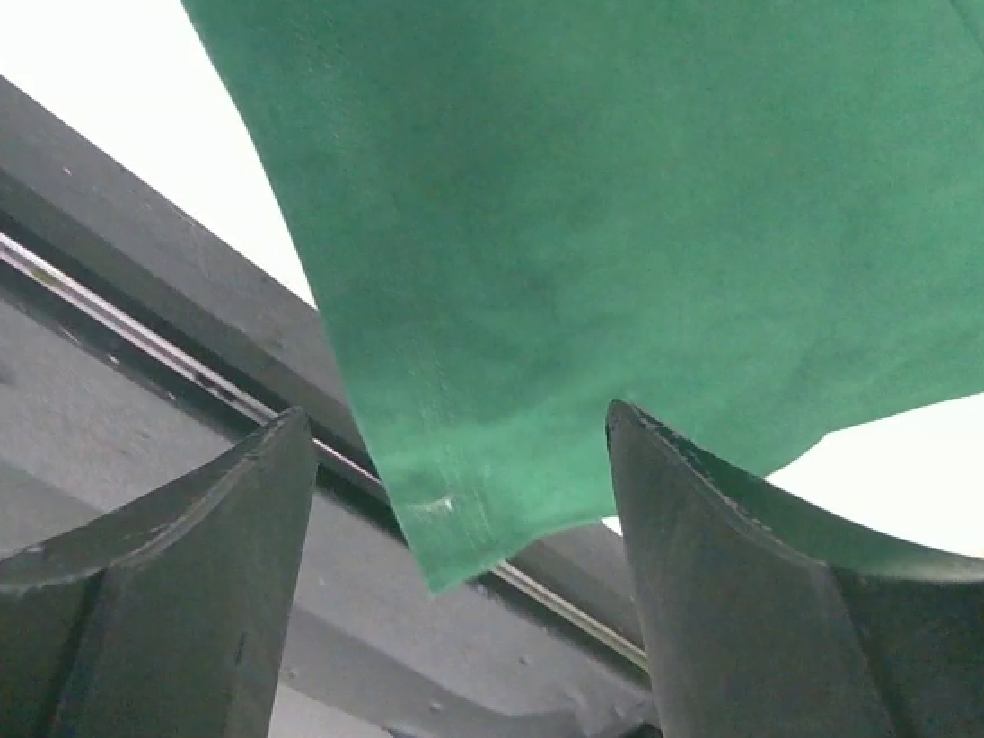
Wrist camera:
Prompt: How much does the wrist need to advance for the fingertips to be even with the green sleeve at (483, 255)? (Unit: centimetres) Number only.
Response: 3.5

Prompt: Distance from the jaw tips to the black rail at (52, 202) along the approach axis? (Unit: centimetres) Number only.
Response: 3.2

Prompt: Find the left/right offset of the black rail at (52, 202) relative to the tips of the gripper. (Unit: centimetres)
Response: 8.6 to the left

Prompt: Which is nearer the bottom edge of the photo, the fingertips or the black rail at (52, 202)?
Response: the fingertips

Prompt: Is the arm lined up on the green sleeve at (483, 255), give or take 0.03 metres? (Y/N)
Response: Y

